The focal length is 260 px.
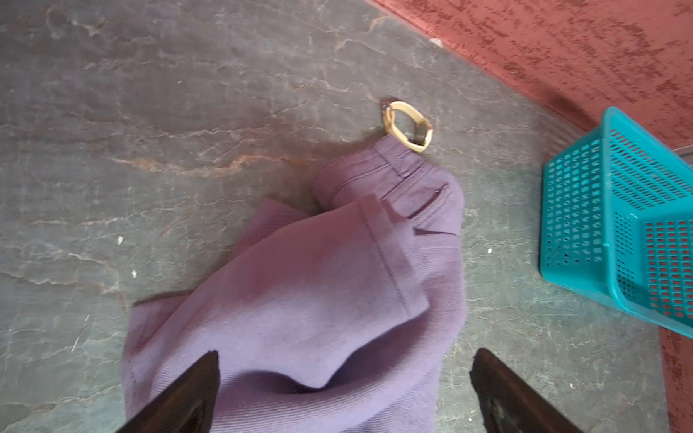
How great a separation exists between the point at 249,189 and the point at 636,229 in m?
0.741

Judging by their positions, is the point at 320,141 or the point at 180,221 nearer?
the point at 180,221

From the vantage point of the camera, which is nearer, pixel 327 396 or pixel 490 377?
pixel 490 377

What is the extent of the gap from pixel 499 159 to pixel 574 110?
24.9 centimetres

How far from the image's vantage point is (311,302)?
15.1 centimetres

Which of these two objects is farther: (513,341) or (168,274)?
(513,341)

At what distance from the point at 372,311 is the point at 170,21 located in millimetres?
326

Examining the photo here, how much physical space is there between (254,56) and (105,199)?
198mm

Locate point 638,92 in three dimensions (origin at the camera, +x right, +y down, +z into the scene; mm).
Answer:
(508, -202, 452)

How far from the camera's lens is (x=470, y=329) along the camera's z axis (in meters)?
0.338

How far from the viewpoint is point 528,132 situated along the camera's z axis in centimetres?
45.6

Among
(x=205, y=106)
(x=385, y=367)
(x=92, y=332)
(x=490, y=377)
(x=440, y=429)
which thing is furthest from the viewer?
(x=440, y=429)

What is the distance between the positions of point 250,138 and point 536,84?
507 mm

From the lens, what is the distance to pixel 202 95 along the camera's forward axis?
0.264 metres

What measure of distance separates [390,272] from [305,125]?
213mm

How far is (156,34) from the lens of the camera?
25.7 centimetres

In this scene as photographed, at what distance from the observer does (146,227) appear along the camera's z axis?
22.7 centimetres

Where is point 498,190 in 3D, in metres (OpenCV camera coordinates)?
(0.234, -0.038, 0.402)

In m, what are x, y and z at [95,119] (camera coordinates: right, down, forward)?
(-0.219, -0.079, 0.227)

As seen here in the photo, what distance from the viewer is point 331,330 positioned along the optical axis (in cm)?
15.0

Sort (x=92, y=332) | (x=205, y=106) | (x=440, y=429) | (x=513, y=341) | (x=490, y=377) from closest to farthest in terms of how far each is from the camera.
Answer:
(x=490, y=377) < (x=92, y=332) < (x=205, y=106) < (x=440, y=429) < (x=513, y=341)

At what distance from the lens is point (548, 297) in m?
0.404

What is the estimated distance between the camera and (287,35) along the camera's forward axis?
0.311 m
